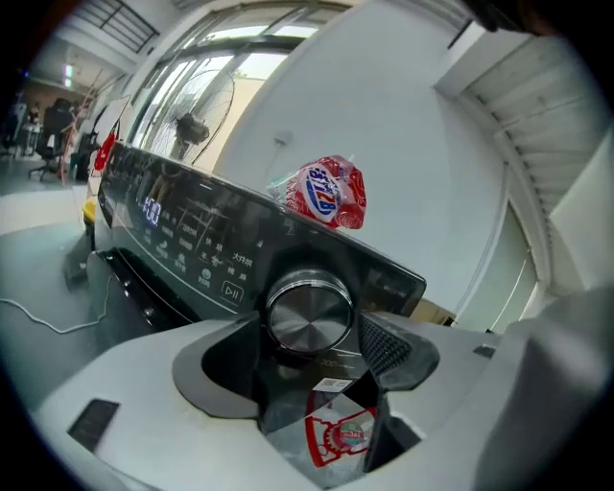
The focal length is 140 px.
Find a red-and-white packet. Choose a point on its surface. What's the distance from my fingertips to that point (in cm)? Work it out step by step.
Where the fingertips would meet: pixel (320, 311), depth ≈ 11.0 cm
Red-and-white packet: pixel (327, 192), depth ≈ 34.4 cm
Forward = object depth - fingertip depth = 34.4 - 11.0 = 23.4 cm
Right of the fingertips ≈ 3.3 cm
Down from the fingertips ≈ -18.4 cm
Straight-line distance = √(forward² + right² + down²) = √(23.4² + 3.3² + (-18.4)²) = 30.0 cm
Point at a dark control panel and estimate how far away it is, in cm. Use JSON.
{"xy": [183, 230], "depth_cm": 9.4}
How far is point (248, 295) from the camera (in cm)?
10.6
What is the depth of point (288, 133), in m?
0.771
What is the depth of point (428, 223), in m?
0.830
